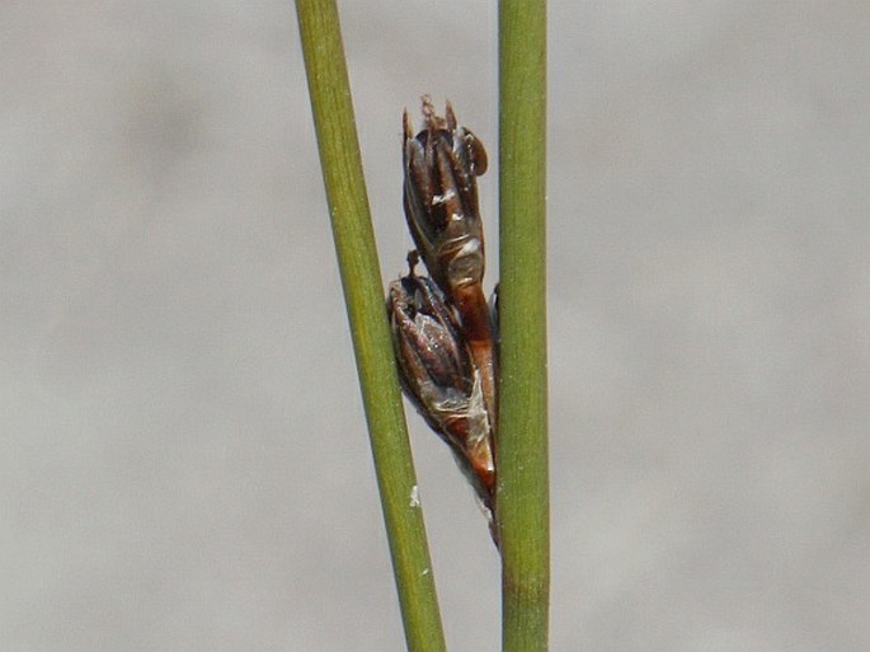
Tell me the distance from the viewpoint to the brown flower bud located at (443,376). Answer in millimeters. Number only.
51
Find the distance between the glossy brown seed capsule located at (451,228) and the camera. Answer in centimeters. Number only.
5.0
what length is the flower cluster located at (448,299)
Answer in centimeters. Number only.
1.1
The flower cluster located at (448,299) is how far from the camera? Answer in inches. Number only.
2.0
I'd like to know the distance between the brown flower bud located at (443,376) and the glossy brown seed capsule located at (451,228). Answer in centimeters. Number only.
0.4
